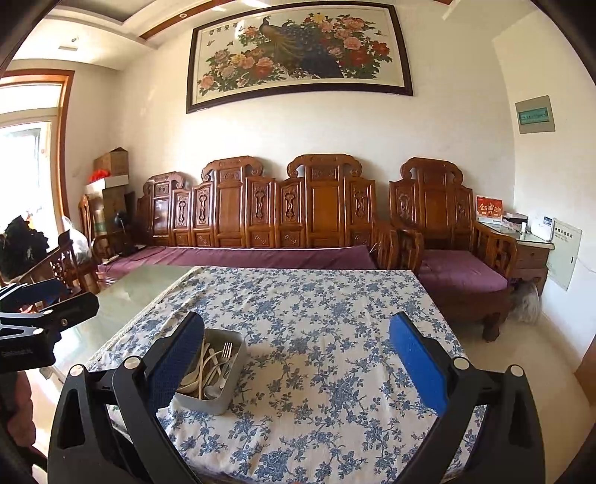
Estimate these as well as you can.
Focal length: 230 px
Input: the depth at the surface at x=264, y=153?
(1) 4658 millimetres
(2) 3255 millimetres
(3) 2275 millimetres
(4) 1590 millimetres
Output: (4)
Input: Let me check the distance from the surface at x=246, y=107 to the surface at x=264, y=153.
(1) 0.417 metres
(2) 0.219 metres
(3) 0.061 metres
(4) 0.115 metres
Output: (1)
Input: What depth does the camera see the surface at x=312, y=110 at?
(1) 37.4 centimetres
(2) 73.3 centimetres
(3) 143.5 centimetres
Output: (3)
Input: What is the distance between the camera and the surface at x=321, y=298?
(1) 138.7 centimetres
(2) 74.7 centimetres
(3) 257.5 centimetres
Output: (2)
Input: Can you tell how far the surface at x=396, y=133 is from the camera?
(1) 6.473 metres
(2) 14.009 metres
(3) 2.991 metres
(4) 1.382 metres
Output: (4)
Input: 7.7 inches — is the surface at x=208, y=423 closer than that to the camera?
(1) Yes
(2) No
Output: (2)
